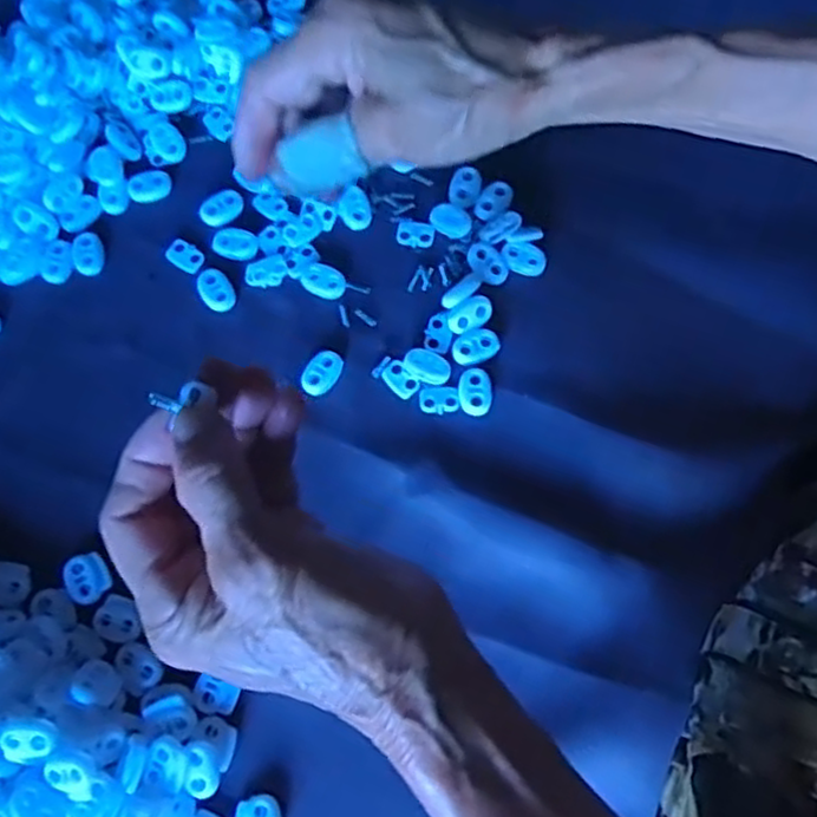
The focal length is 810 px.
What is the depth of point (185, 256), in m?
0.402
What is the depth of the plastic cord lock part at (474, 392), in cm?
37.6
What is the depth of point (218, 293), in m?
0.396
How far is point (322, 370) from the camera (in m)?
0.379
